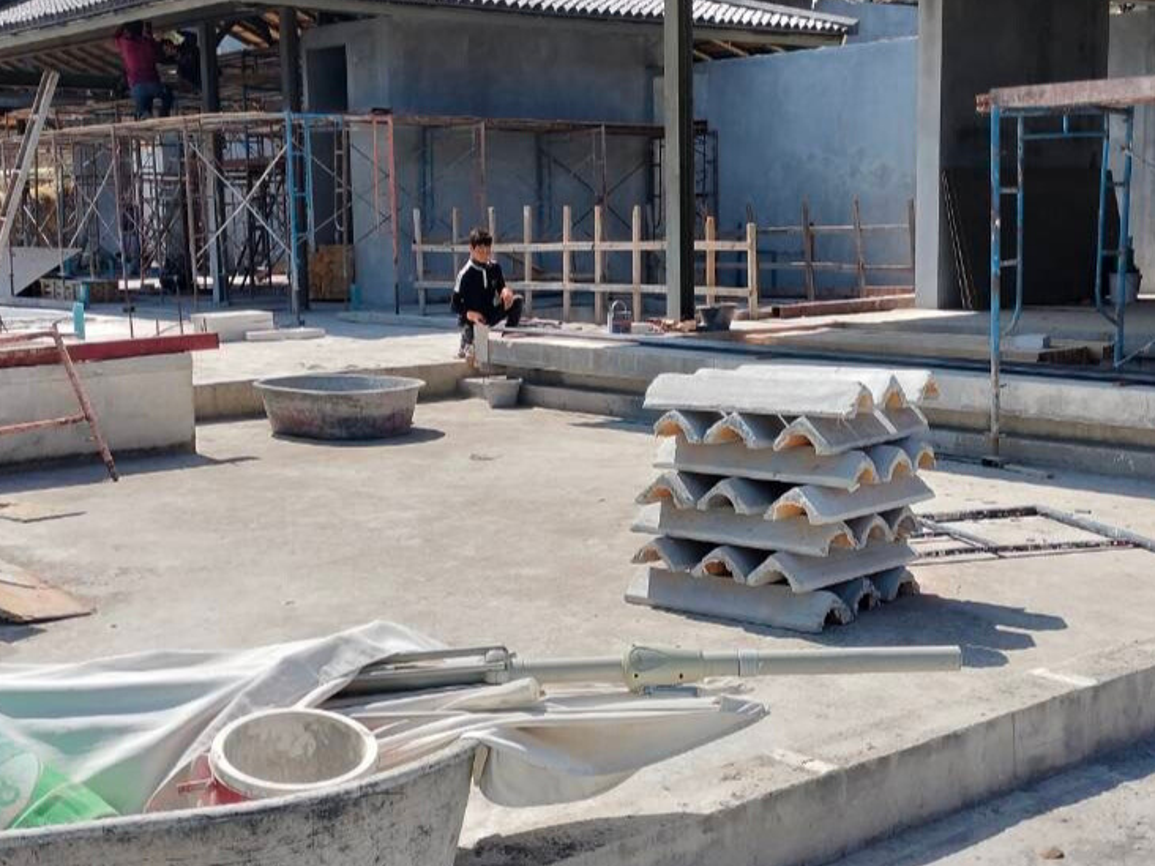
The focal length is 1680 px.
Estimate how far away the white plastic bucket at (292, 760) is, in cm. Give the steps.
Edges: (206, 764), (376, 737)
Real size: about 36.3 cm
Size in the image = sqrt((376 - 206)^2 + (764 - 737)^2) = 172 px
Distance from the camera = focal length * real size / size in the image = 1680 * 36.3 / 172 = 354.6 cm
